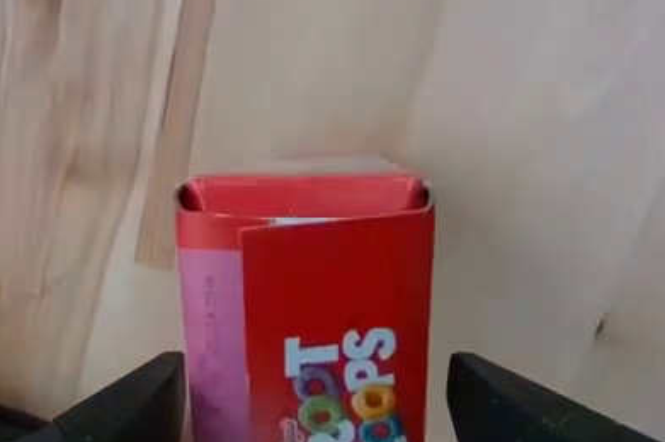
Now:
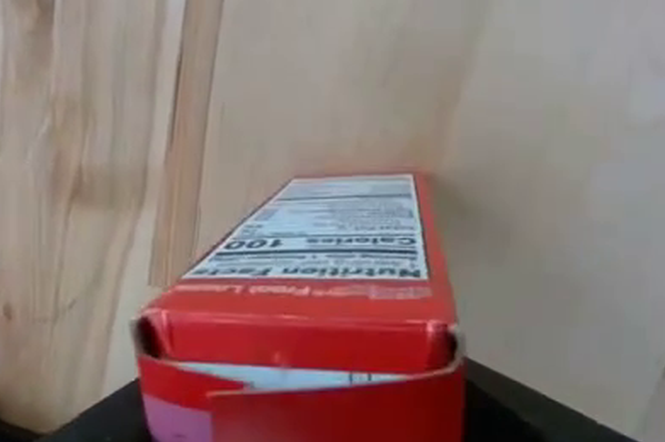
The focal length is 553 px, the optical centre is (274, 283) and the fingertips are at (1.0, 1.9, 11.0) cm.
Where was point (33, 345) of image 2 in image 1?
[17, 322]
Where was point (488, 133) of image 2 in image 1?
[442, 126]
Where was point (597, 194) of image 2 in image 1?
[533, 181]
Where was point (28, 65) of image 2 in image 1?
[33, 52]
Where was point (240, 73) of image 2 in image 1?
[228, 67]
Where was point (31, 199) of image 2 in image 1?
[27, 177]
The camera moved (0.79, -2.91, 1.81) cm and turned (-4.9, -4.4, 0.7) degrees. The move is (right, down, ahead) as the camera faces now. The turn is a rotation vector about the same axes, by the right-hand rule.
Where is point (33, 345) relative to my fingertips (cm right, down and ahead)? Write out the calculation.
Same point in image 1: (17, 322)
Lens distortion: small
Corrected for the turn = (17, 322) rotated by (4.9, 4.4, -0.7) degrees = (68, 277)
Disparity in y = 277 − 345 = -68 px
Pixels from centre = 277 − 283 = -6 px
Depth = (focal length × move down − pixels from centre × move ahead) ÷ disparity = (553 × (-2.91) − (-6) × 1.81) ÷ (-68) = (-1609.23 − (-10.86)) ÷ (-68) = -1598.37 ÷ (-68) = 23.5 cm
Right of the camera = (x − centre x) × depth ÷ focal length = (33 − 274) × 23.5 ÷ 553 = -10.2 cm
Down from the camera = (y − centre y) × depth ÷ focal length = (345 − 283) × 23.5 ÷ 553 = 2.6 cm
Offset = (right, down, depth) − fingertips = (-10.2, 2.6, 23.5) − (1.0, 1.9, 11.0) = (-11.2, 0.7, 12.5) cm
Is that point where the fingertips would close? no
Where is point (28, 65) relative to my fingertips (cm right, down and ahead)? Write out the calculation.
Same point in image 1: (33, 52)
Lens distortion: small
Corrected for the turn = (33, 52) rotated by (4.9, 4.4, -0.7) degrees = (71, 5)
Disparity in y = 5 − 65 = -60 px
Pixels from centre = 5 − 283 = -278 px
Depth = (focal length × move down − pixels from centre × move ahead) ÷ disparity = (553 × (-2.91) − (-278) × 1.81) ÷ (-60) = (-1609.23 − (-503.18)) ÷ (-60) = -1106.05 ÷ (-60) = 18.4 cm
Right of the camera = (x − centre x) × depth ÷ focal length = (28 − 274) × 18.4 ÷ 553 = -8.2 cm
Down from the camera = (y − centre y) × depth ÷ focal length = (65 − 283) × 18.4 ÷ 553 = -7.3 cm
Offset = (right, down, depth) − fingertips = (-8.2, -7.3, 18.4) − (1.0, 1.9, 11.0) = (-9.2, -9.2, 7.4) cm
Is that point where the fingertips would close? no
